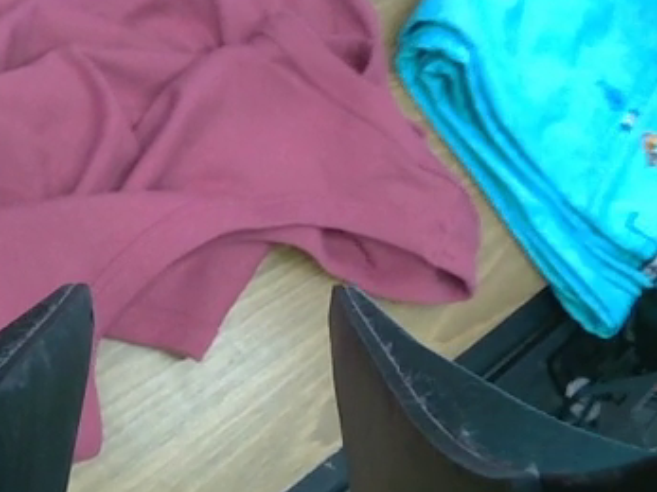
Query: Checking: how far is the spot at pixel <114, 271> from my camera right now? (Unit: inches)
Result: Approximately 12.8 in.
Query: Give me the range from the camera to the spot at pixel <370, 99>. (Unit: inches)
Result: Approximately 16.5 in.
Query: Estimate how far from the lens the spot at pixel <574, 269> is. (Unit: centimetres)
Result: Approximately 52.8 cm.
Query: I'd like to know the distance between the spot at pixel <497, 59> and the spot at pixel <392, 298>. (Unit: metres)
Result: Approximately 0.180 m.
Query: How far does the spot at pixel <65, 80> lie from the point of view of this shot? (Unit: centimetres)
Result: Approximately 33.0 cm.
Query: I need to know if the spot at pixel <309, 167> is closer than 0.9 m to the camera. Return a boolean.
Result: True
